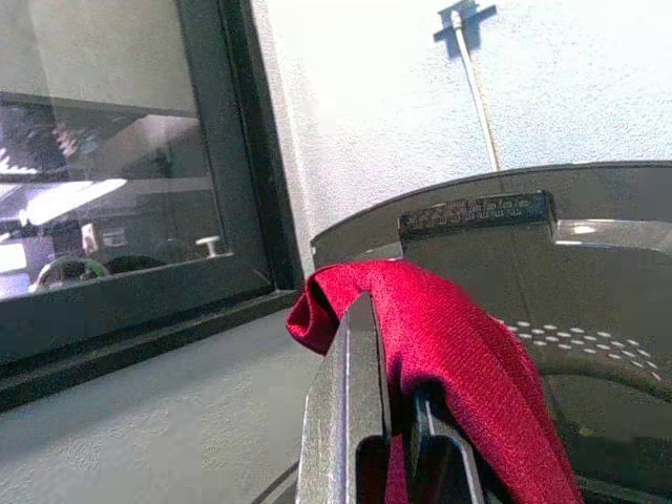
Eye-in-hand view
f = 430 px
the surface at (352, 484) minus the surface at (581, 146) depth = -402 mm.
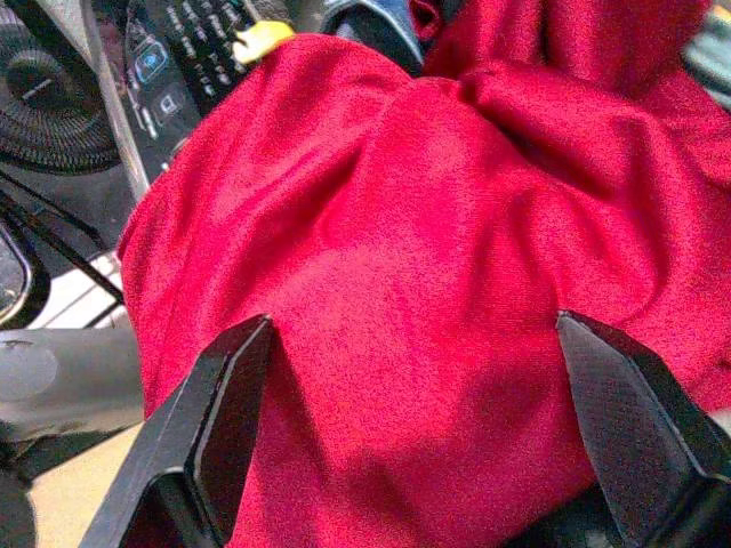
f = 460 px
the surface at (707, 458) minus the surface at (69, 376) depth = -292 mm.
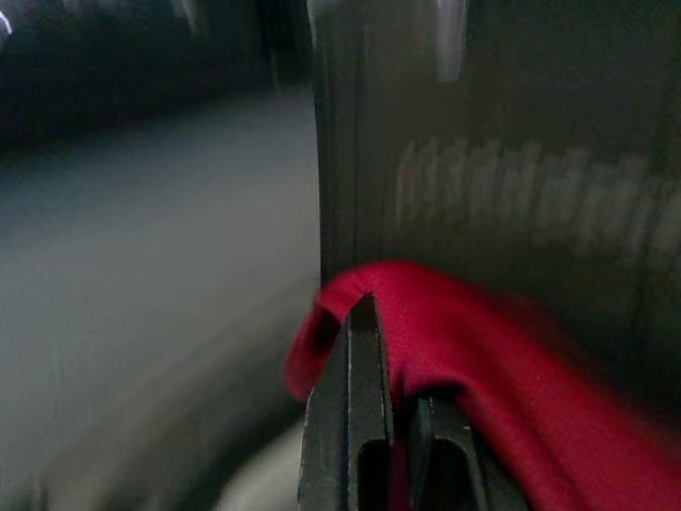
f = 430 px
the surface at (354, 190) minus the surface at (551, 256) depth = 87 mm.
